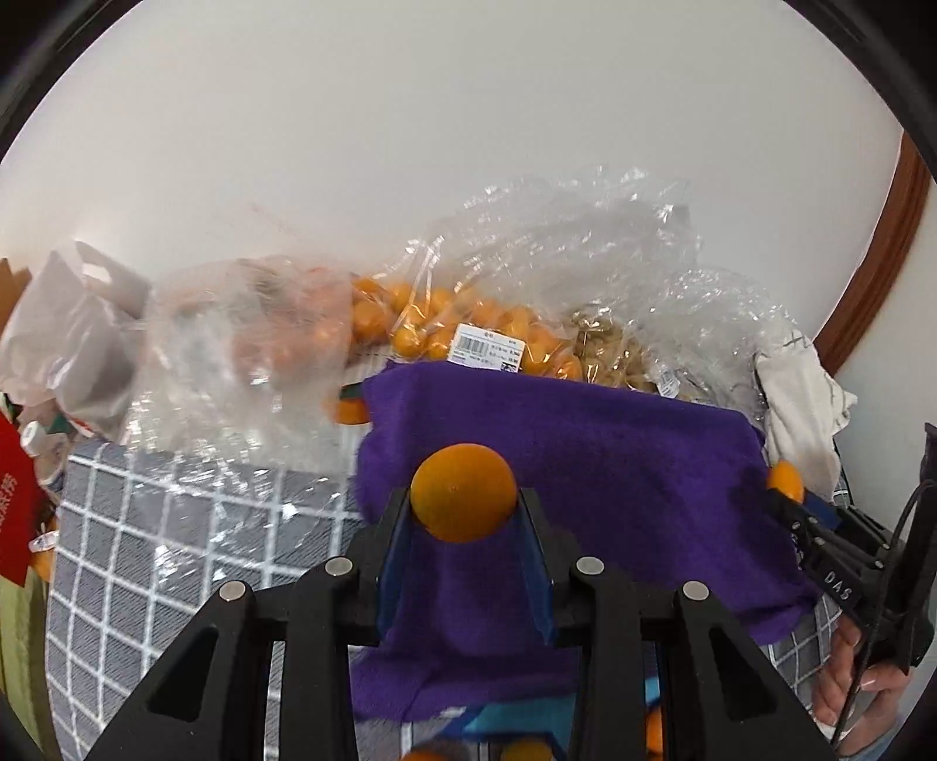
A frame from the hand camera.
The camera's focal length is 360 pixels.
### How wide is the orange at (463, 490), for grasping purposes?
Approximately 3.2cm.

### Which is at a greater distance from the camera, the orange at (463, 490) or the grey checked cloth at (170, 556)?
The grey checked cloth is more distant.

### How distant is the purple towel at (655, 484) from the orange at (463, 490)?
Approximately 22.3cm.

